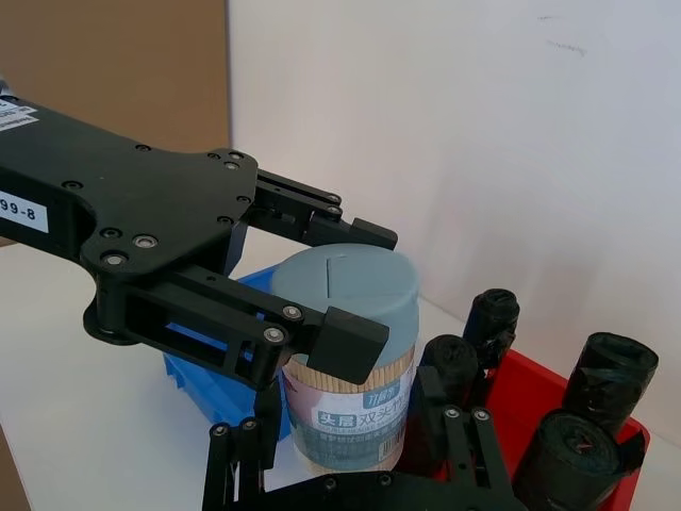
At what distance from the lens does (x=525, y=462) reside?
247 mm

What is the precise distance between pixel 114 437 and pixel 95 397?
2.22 inches

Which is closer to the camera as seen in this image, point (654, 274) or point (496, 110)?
point (654, 274)

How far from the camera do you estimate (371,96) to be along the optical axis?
0.584 m

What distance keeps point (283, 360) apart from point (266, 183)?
0.263 feet

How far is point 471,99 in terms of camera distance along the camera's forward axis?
0.486 metres

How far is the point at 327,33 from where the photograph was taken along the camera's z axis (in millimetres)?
604

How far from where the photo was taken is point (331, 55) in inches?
24.04

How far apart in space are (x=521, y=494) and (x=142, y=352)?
40.0 centimetres

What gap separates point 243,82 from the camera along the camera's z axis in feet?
2.529

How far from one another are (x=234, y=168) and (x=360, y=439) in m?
0.110

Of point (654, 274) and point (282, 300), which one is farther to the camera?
point (654, 274)

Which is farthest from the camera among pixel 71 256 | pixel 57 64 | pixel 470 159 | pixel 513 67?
pixel 57 64

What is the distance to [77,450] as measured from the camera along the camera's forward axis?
0.373 metres

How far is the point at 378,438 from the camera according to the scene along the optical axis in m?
0.152

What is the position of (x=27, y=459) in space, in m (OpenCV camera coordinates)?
(-0.272, 0.178, 0.363)

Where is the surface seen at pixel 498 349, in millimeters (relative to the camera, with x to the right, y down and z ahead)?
(134, 79, 350)

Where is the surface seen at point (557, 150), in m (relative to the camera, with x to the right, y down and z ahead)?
(0.229, -0.111, 0.438)

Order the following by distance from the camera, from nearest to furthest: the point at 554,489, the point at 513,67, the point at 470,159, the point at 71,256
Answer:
the point at 71,256, the point at 554,489, the point at 513,67, the point at 470,159

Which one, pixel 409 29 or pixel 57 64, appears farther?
pixel 57 64

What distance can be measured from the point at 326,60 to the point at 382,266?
56.8 cm

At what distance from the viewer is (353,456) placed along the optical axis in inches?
6.11

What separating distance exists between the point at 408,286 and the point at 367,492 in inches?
2.23
